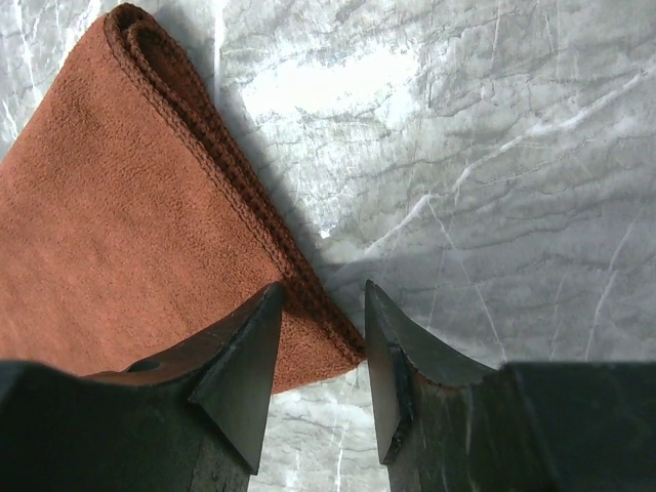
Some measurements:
Seen from the camera, the surface at <335, 305> lies at a depth of 157 mm.
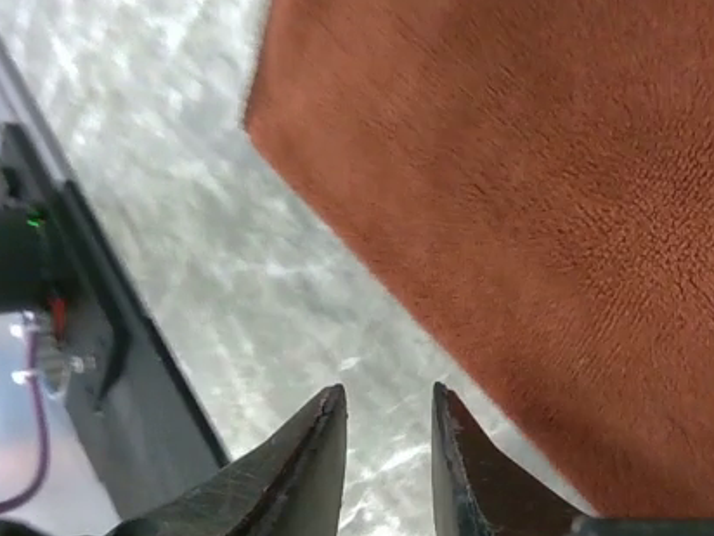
Seen from the camera, the surface at <40, 257> lies at a depth of 410 mm.
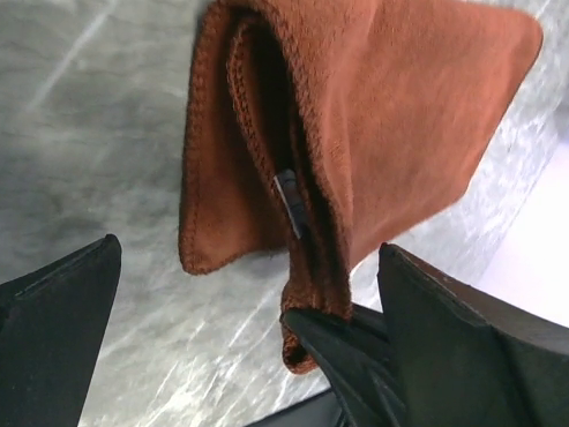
Seen from the camera, the surface at <384, 113> lies at a depth of 228 mm.
